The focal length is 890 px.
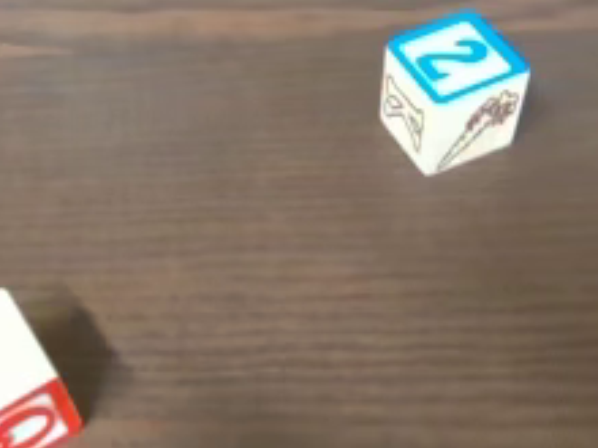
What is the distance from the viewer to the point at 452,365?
0.229 meters

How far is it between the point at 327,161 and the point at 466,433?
0.092 m

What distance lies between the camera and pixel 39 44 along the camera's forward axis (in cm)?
30.5

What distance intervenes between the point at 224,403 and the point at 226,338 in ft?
0.062

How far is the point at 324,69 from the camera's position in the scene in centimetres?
29.4

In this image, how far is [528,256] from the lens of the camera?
24.9cm

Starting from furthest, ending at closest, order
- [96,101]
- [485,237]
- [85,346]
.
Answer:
1. [96,101]
2. [485,237]
3. [85,346]

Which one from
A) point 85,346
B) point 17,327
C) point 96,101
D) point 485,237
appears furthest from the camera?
point 96,101

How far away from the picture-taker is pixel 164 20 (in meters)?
0.311

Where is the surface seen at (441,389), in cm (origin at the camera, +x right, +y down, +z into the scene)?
(3.5, 4.1, 22.5)

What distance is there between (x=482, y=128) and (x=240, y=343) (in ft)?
0.302

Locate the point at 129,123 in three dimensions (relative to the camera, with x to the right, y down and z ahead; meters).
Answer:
(-0.055, -0.032, 0.281)

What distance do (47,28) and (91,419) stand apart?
155 millimetres

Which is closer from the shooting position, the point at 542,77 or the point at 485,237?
the point at 485,237

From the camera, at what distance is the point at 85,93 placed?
29.0cm

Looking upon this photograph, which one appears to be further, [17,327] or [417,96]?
[417,96]

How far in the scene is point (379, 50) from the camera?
300 millimetres

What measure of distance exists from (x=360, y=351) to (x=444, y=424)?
0.092 feet

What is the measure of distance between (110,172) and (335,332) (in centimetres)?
8.8

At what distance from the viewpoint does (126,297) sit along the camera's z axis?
0.792 ft

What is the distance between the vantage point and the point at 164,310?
23.9 cm

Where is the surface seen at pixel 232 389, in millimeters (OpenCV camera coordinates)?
(-17, 42, 225)
